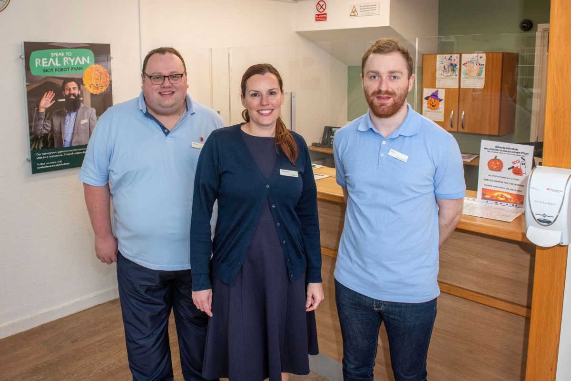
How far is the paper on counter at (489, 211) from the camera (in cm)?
210.2
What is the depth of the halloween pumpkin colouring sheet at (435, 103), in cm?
336.4
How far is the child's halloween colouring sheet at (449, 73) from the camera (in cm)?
320.7
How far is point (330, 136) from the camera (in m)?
4.051
